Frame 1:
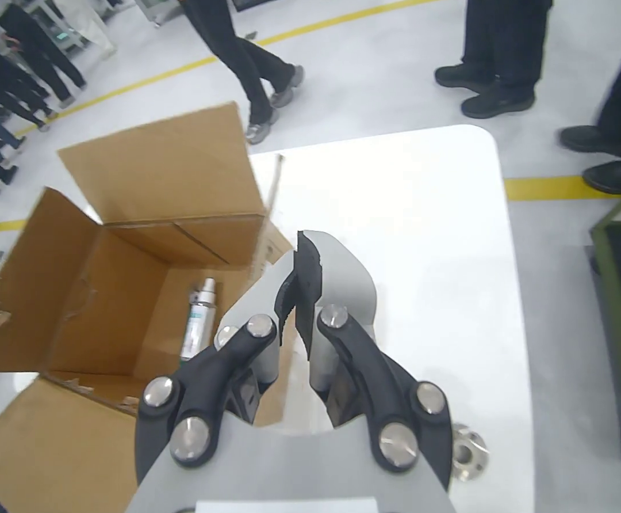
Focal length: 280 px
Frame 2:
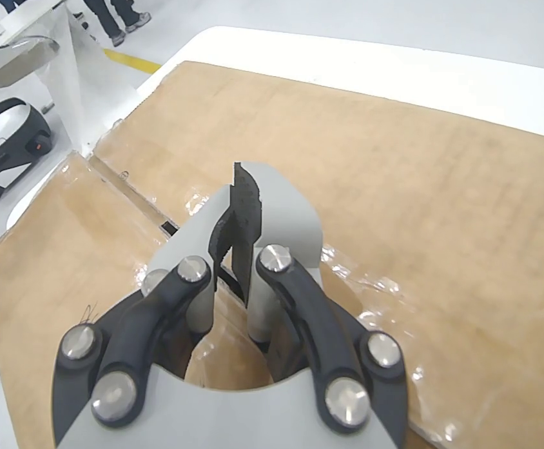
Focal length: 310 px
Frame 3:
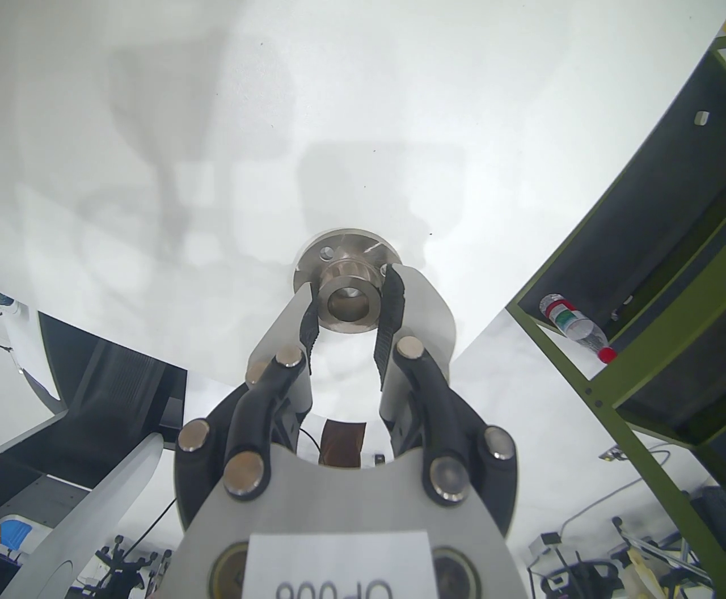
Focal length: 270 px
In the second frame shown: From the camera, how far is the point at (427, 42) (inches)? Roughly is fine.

approximately 52 in

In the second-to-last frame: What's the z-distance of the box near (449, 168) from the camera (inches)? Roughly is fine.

approximately 5 in

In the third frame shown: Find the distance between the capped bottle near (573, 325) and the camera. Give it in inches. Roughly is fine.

approximately 24 in

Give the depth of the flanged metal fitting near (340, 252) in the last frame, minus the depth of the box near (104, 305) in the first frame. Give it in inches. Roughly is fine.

-12 in

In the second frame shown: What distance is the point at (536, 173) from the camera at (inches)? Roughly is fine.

approximately 5 in

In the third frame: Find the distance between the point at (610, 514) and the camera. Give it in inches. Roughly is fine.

approximately 63 in

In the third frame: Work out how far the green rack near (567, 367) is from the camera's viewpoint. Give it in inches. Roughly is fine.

approximately 19 in

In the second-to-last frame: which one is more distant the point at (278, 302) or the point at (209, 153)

the point at (209, 153)

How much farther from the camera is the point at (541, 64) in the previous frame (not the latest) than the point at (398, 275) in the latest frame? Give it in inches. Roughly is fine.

39 in

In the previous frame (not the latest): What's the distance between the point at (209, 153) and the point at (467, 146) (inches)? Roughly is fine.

approximately 5 in

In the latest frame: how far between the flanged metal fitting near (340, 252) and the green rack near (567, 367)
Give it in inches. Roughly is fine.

approximately 22 in

